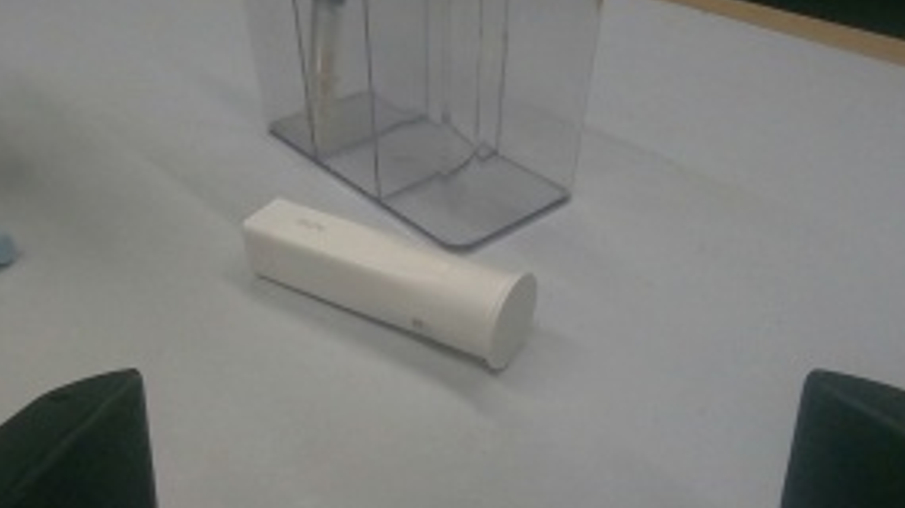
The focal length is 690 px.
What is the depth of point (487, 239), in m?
0.234
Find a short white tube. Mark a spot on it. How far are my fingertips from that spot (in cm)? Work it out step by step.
Where the fingertips would meet: pixel (447, 392), depth ≈ 11.2 cm
Short white tube: pixel (436, 296), depth ≈ 18.0 cm
Forward = object depth − fingertip depth = 18.0 − 11.2 = 6.8 cm
Right of the fingertips ≈ 0.2 cm
Down from the fingertips ≈ -2.1 cm
Total distance = √(forward² + right² + down²) = √(6.8² + 0.2² + (-2.1)²) = 7.1 cm
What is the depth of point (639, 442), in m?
0.169
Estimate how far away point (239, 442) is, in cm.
17.2
